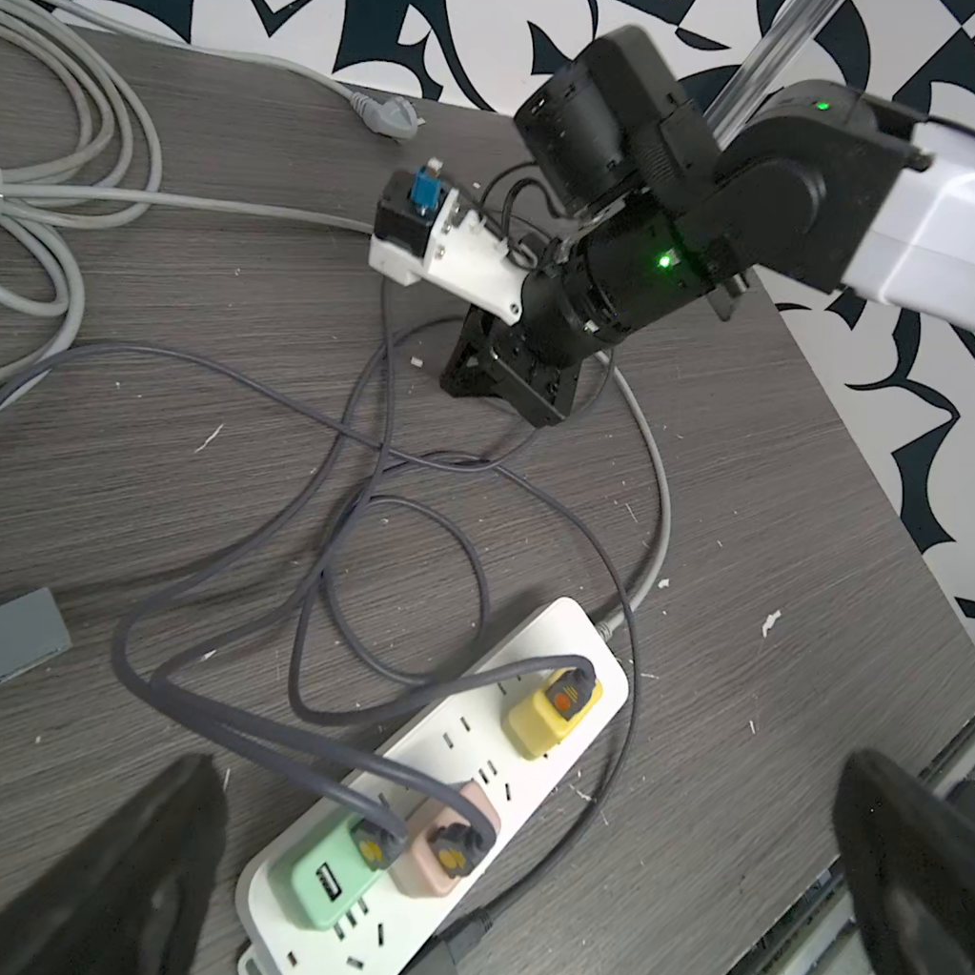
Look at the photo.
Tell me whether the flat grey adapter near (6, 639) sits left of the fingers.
yep
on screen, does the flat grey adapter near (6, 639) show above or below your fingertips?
above
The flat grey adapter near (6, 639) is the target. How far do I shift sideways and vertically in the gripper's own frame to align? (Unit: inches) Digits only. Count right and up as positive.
(-8.8, -4.4)
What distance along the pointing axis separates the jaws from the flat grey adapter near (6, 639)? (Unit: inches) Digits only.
5.8
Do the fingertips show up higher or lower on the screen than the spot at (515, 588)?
lower
